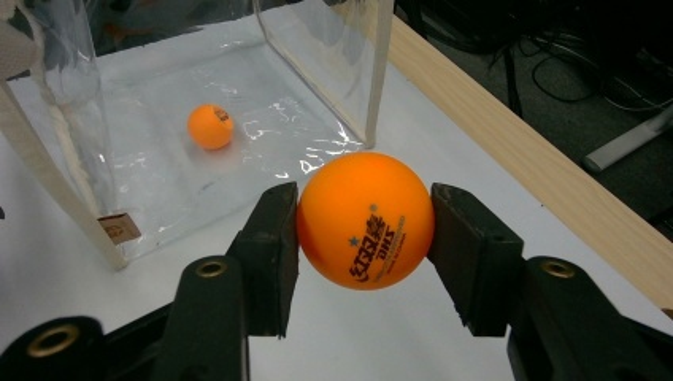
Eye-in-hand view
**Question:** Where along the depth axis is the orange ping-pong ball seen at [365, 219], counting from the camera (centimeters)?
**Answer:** 7.1 cm.

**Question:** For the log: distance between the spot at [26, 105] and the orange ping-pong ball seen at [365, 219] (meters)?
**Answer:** 0.426 m.

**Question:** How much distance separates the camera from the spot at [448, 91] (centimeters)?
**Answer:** 42.8 cm.

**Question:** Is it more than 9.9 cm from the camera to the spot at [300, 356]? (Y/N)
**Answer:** Y.

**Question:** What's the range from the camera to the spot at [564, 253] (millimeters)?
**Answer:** 297 mm.

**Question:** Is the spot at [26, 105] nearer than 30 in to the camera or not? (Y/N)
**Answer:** Y.

